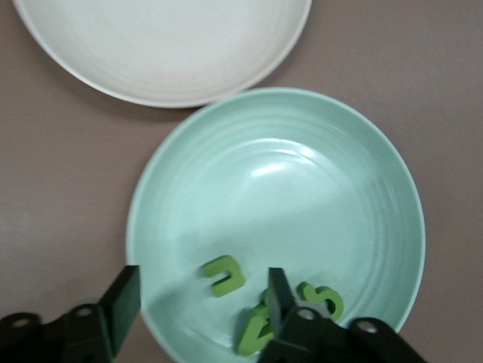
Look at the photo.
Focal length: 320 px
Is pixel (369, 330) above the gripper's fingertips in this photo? no
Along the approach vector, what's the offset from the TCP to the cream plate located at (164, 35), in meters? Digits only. 0.07
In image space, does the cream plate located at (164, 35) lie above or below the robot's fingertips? above
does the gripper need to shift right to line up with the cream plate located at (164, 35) no
